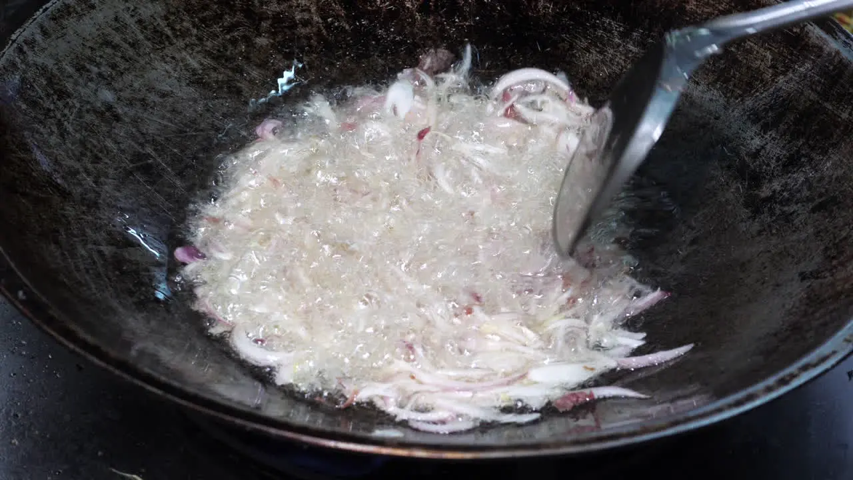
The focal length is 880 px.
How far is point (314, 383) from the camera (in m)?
0.302
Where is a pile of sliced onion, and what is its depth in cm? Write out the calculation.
Position in the image: (418, 252)
Edges: (204, 205), (691, 346)
Size in pixels = √((691 − 204)² + (346 − 205)²) = 507 px
Real size ≈ 20.0 cm
Distance from the camera = focal length × real size ÷ size in pixels = 880 × 20.0 ÷ 507 = 34.7 cm
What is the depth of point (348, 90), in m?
0.414
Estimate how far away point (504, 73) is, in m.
0.417
